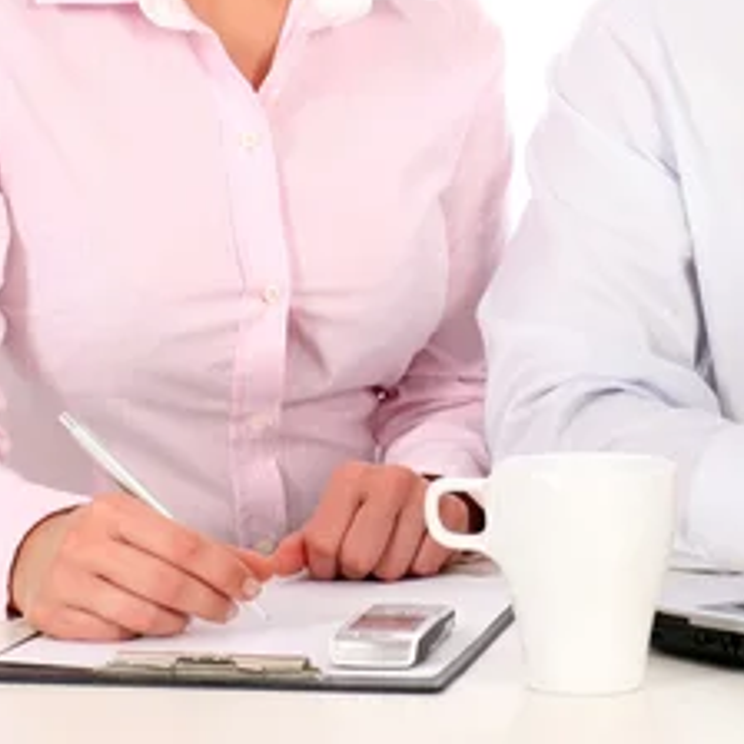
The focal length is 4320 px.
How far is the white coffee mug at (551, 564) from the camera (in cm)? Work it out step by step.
Endpoints: (426, 529), (674, 529)
True span ≈ 11.2 cm
Span in the image = 674 − 426 = 248 px
Depth = focal length × true span / span in the image = 4320 × 11.2 / 248 = 195.1 cm
